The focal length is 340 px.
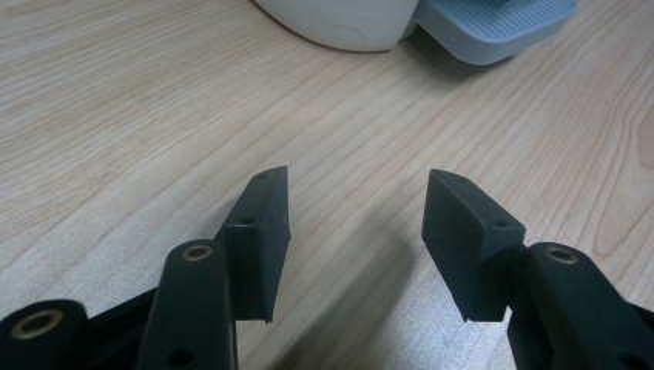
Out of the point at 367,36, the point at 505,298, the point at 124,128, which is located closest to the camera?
the point at 505,298

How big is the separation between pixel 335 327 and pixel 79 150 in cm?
10.1

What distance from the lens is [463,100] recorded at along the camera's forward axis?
14.7 centimetres

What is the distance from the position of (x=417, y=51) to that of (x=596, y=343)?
0.141 metres

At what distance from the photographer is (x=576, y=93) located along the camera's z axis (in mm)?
161

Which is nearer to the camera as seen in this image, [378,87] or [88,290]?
[88,290]

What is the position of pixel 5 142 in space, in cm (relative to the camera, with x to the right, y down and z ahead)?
(-10.5, -1.4, 10.8)

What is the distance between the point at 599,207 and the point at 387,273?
0.307 ft

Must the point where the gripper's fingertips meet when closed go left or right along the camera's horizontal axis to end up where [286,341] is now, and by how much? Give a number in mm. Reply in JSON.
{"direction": "left", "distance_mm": 21}

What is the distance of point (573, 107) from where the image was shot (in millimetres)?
156

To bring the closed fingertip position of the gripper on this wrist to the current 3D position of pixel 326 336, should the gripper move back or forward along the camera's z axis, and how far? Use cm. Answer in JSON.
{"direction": "back", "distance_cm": 1.8}

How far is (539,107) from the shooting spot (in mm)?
153

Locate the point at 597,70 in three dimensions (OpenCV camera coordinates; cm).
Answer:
(14.0, -6.0, 17.2)

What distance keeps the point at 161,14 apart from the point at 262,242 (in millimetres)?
128

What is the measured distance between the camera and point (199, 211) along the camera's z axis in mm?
107

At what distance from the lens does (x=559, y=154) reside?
14.1cm

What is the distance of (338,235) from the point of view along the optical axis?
110 millimetres

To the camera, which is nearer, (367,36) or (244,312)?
(244,312)

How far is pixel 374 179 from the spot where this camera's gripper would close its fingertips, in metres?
0.015

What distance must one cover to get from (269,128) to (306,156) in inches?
0.71

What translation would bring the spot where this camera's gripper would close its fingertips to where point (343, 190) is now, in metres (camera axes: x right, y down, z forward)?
(-0.004, -0.006, 0.005)

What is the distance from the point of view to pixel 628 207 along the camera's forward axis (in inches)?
5.26

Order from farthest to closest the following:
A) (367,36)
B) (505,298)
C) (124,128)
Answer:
1. (367,36)
2. (124,128)
3. (505,298)

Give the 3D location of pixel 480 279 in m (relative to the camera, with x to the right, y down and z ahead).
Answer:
(0.031, 0.019, 0.068)

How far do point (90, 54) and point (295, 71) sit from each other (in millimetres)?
80

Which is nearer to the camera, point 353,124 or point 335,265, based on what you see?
point 335,265

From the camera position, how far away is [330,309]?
0.100 meters
